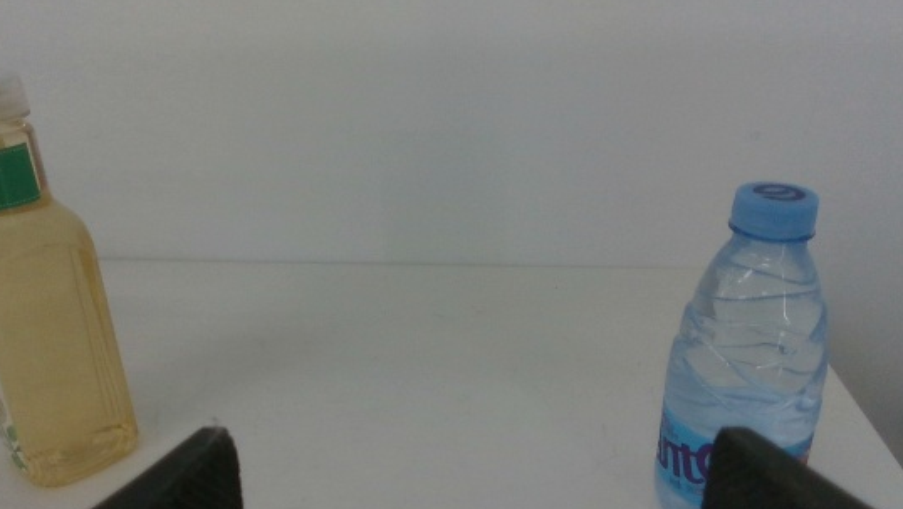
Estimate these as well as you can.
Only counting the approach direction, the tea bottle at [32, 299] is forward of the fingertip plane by 22.8 cm.
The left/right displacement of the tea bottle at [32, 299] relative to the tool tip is 19.3 cm left.
